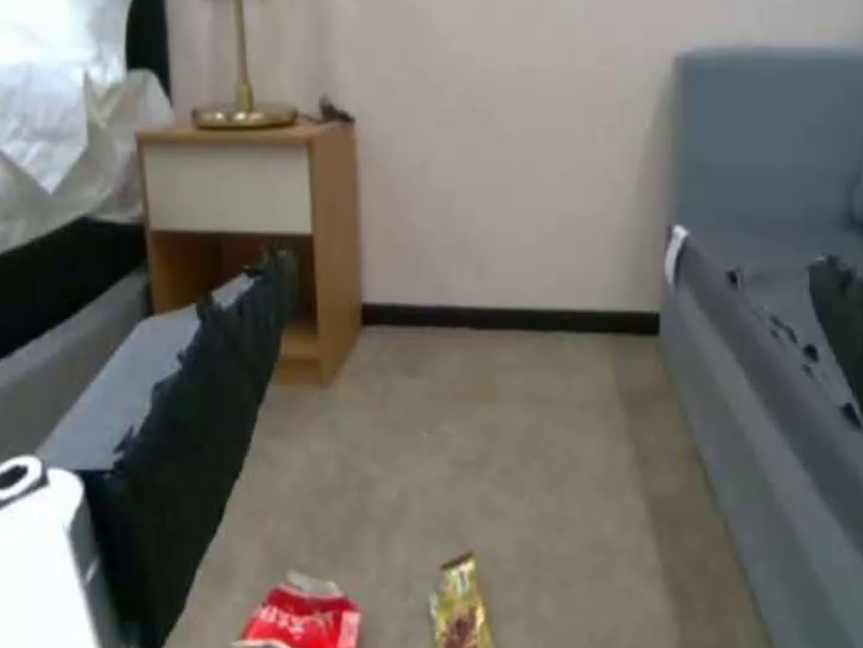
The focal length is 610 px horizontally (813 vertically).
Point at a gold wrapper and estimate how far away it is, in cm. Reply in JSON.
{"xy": [456, 605], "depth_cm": 83.9}
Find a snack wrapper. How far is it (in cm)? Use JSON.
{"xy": [306, 623], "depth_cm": 80.0}
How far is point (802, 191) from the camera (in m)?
1.37
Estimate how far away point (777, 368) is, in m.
0.74
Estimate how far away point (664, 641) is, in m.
0.81
